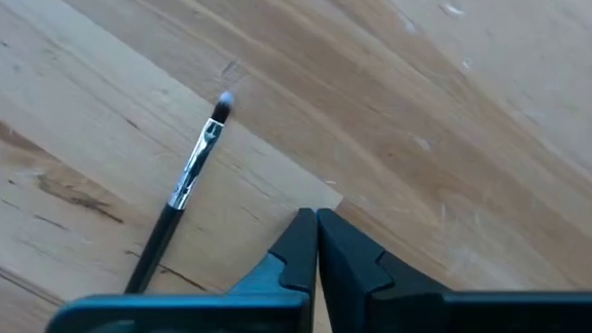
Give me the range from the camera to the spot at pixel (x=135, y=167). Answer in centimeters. 10.6 centimeters.
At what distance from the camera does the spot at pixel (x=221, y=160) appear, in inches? 4.1 inches.
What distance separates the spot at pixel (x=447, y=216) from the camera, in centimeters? 11.0 centimeters.
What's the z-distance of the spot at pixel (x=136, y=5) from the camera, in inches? 3.7 inches.
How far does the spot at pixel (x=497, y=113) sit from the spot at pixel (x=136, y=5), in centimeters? 11.2 centimeters.
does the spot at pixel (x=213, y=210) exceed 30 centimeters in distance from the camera No.
